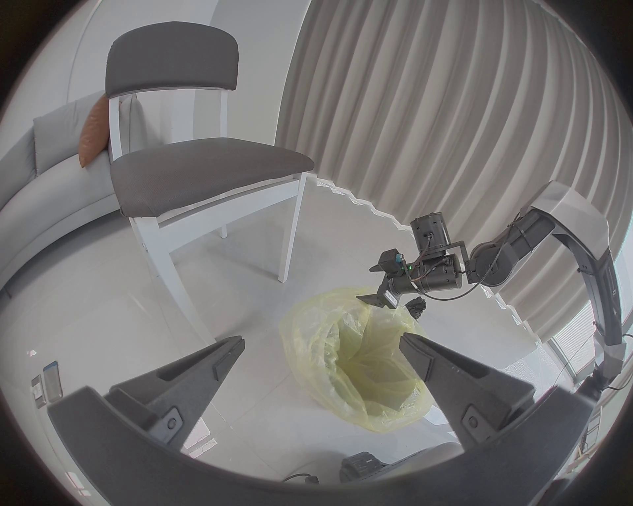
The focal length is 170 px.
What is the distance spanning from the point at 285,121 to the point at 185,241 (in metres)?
2.044

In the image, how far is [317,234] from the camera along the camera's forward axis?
3.089 ft

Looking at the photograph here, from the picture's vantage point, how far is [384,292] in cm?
29.5

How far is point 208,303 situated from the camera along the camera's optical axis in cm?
49.8

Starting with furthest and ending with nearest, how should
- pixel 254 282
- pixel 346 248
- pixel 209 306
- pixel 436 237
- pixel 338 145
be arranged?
pixel 338 145
pixel 346 248
pixel 254 282
pixel 209 306
pixel 436 237

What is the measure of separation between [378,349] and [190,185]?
43.5 centimetres

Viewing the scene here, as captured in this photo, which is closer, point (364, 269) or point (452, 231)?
point (364, 269)

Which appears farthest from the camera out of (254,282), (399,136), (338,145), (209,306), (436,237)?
(338,145)

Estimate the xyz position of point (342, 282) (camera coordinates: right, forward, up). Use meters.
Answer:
(0.111, 0.720, -0.122)

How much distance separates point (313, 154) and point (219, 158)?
1.559 m

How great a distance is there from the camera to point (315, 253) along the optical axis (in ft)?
2.672

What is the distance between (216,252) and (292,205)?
44.3 cm

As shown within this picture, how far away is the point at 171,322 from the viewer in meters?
0.408

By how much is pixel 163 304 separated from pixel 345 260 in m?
0.773

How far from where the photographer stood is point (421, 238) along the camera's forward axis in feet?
0.845

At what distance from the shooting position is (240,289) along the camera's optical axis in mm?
571

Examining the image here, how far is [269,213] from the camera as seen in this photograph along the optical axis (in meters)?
0.986

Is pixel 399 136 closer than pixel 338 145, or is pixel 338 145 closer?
pixel 399 136

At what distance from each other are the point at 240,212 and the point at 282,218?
72.0cm

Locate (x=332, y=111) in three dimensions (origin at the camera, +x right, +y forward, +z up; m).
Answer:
(0.141, 1.262, 1.287)

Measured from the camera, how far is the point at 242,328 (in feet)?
1.556

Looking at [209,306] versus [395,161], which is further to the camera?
[395,161]

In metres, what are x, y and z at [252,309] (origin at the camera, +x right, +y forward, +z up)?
(-0.212, 0.530, -0.183)
